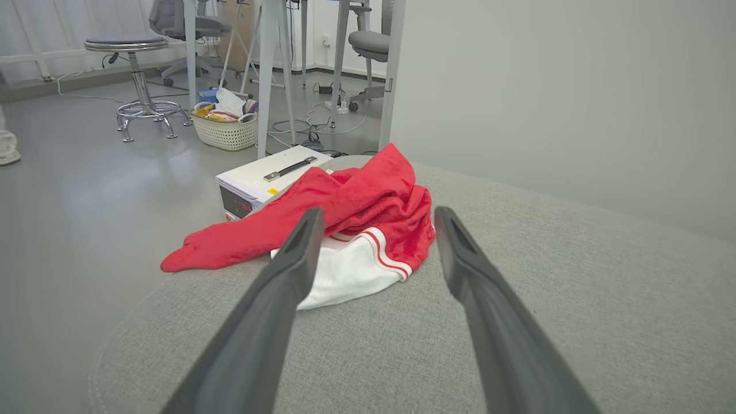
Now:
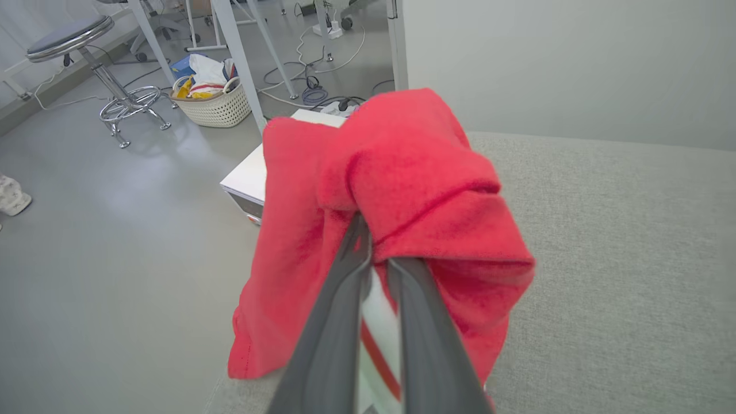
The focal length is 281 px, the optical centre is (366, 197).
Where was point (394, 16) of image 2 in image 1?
[389, 90]
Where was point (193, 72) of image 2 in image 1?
[216, 101]
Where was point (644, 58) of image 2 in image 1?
[546, 150]
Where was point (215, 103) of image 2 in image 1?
[228, 127]
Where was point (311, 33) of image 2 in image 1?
[323, 105]
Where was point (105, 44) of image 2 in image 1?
[140, 63]
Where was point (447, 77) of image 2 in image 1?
[417, 139]
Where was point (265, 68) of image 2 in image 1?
[277, 118]
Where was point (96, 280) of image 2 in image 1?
[55, 238]
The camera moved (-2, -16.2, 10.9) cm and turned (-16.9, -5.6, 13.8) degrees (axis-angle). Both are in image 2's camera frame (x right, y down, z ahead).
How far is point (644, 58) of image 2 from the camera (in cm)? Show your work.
In image 1: (546, 150)
Lens distortion: too large to triangulate
Estimated depth ≈ 40.2 cm
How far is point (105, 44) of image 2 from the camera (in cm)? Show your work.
In image 1: (140, 63)
Lens distortion: too large to triangulate
Estimated depth ≈ 197.0 cm
